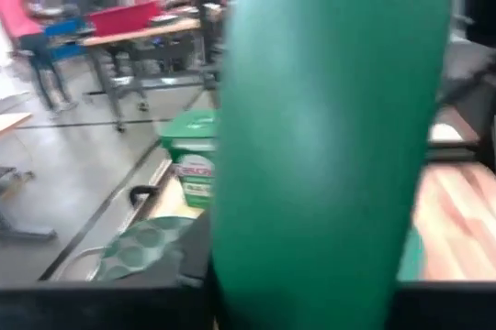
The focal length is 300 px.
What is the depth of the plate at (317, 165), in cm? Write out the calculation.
Physical span ≈ 3.6 cm
Opposite edges: (216, 155), (420, 170)
Span in the image = √((420 - 216)² + (170 - 155)²) = 205 px
Distance = focal length × physical span / span in the image = 300 × 3.6 / 205 = 5.3 cm
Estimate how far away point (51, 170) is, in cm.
287.0
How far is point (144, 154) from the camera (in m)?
2.791
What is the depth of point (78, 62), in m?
5.553
